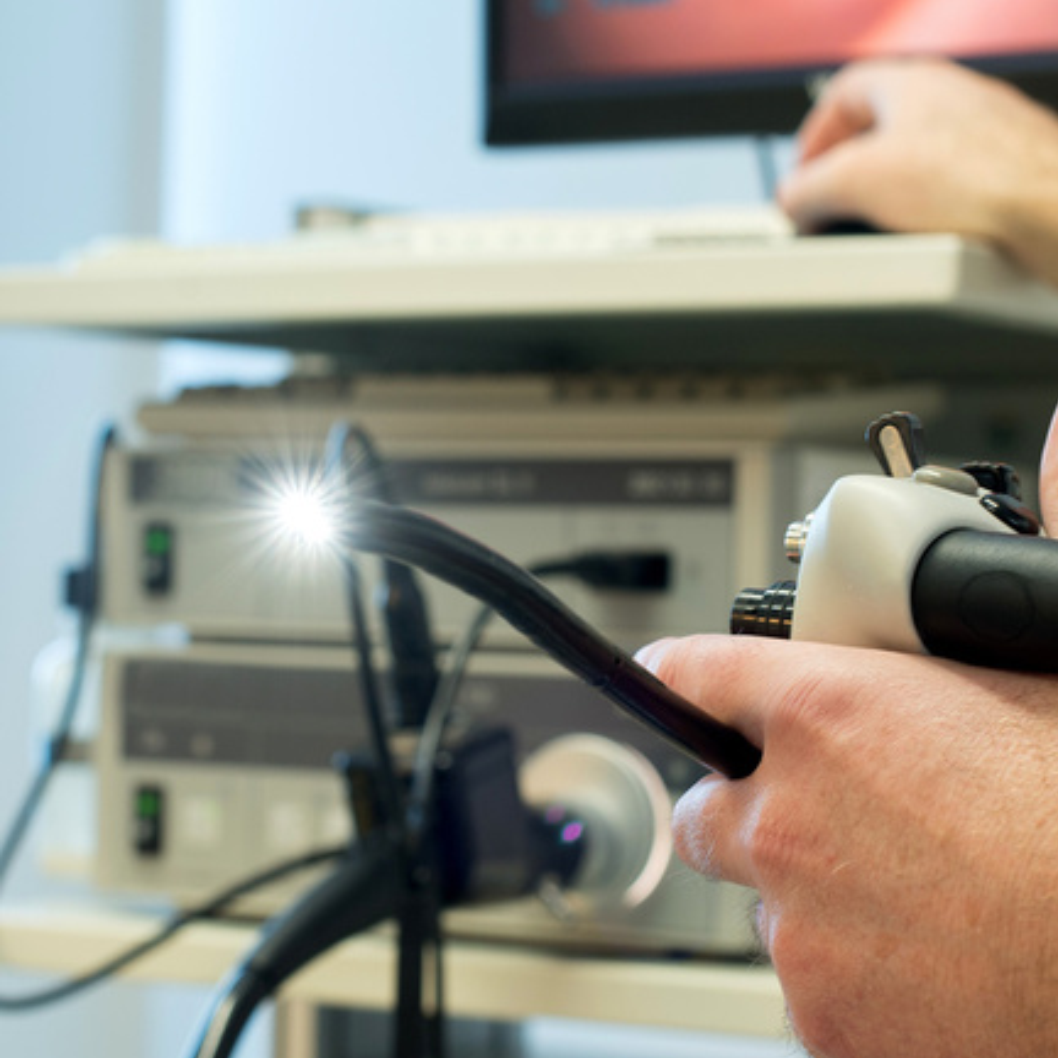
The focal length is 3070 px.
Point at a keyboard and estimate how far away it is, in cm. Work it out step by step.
Location: (449, 241)
Opposite edges: (67, 263), (787, 226)
Span in the image = sqrt((787 - 67)^2 + (263 - 226)^2) = 721 px
Real span ≈ 30.5 cm
Depth = focal length * real span / span in the image = 3070 * 30.5 / 721 = 129.9 cm
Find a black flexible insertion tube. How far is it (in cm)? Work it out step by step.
Location: (544, 628)
Opposite edges: (348, 500), (755, 765)
Span in the image = sqrt((755 - 348)^2 + (765 - 500)^2) = 486 px
Real span ≈ 10.0 cm
Depth = focal length * real span / span in the image = 3070 * 10.0 / 486 = 63.2 cm
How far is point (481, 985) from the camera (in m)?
1.24
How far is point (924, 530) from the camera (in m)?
0.65
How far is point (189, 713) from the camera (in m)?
1.35
